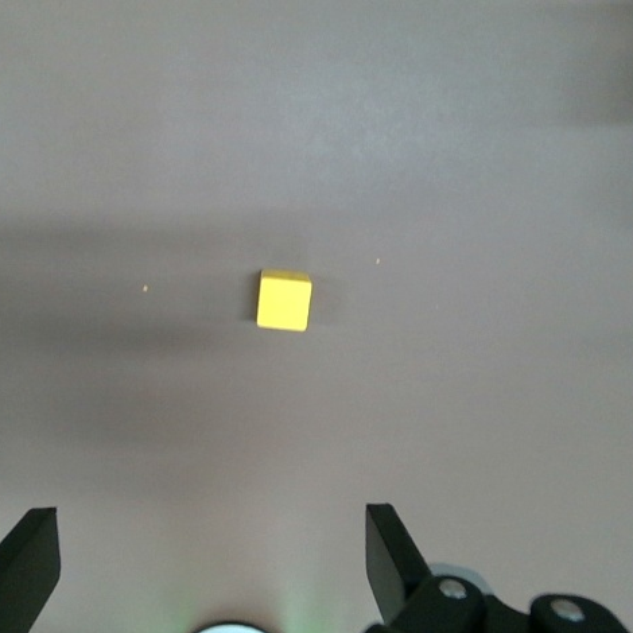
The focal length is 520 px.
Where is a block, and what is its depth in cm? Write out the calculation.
Location: (283, 298)
Opposite edges: (281, 330), (286, 271)
Size in the image = sqrt((286 - 281)^2 + (330 - 271)^2) = 59 px
Real size ≈ 5.9 cm
Distance from the camera = focal length * real size / size in the image = 520 * 5.9 / 59 = 52.0 cm
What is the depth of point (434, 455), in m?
0.612
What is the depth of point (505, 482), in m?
0.620
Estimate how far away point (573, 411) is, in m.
0.590
